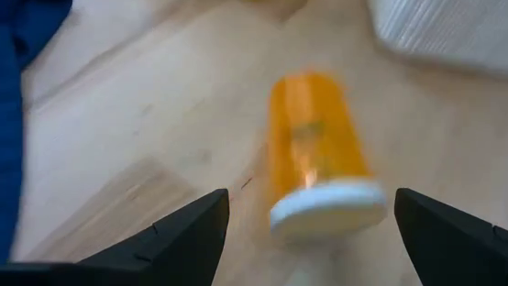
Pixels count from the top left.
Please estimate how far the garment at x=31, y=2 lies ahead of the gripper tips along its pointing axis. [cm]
7.9
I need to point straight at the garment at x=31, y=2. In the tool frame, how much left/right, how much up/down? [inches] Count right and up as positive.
[-5.8, 3.0]
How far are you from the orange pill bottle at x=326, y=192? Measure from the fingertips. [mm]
12
